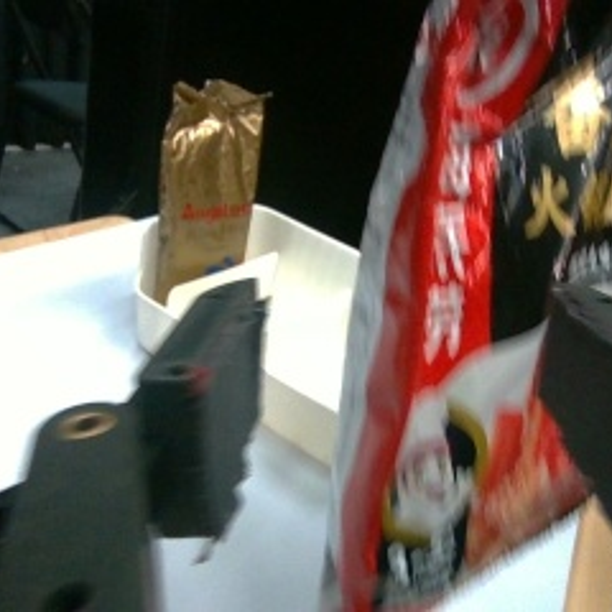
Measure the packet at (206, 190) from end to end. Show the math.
Real span ≈ 14.6 cm
Opposite edges: (198, 277), (218, 79)
Span in pixels = √((218 - 198)² + (277 - 79)²) = 199 px
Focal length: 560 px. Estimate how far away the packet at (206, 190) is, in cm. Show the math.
Depth = focal length × real span / span in pixels = 560 × 14.6 / 199 = 41.1 cm
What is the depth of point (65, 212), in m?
1.970
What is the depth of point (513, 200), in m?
0.152
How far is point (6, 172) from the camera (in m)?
2.122
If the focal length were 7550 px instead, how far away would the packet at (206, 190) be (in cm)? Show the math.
Depth = focal length × real span / span in pixels = 7550 × 14.6 / 199 = 553.9 cm
